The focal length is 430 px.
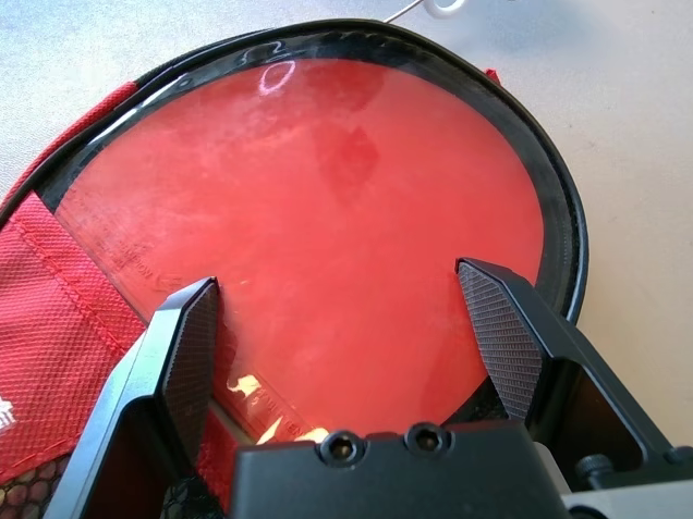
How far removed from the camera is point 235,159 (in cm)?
14.5

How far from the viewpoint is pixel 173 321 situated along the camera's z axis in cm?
9.4

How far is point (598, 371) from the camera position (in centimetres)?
7.6

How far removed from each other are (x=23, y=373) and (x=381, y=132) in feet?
0.424

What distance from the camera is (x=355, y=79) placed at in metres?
0.163

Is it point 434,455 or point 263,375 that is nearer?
point 434,455

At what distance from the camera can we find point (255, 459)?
0.202 ft

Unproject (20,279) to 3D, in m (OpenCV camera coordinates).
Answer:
(-0.095, 0.006, 0.122)

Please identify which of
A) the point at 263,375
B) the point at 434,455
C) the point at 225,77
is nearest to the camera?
the point at 434,455

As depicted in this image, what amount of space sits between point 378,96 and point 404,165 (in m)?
0.033

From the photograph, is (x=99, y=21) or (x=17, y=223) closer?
(x=17, y=223)

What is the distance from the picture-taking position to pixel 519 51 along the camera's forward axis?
206 millimetres

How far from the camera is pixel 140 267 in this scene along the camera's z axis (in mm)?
125

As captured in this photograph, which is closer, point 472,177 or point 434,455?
point 434,455

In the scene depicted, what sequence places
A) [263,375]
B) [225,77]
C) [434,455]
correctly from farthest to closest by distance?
[225,77] → [263,375] → [434,455]

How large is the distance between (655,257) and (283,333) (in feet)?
0.467

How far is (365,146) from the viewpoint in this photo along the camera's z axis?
0.150m

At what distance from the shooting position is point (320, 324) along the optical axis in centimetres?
12.2

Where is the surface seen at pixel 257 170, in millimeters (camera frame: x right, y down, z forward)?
(-30, -30, 144)

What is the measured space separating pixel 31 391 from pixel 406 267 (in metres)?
0.106

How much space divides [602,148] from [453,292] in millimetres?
111

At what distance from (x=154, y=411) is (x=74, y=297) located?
61 millimetres

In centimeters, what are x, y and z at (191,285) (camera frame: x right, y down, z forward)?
(-4.2, 0.7, 11.4)
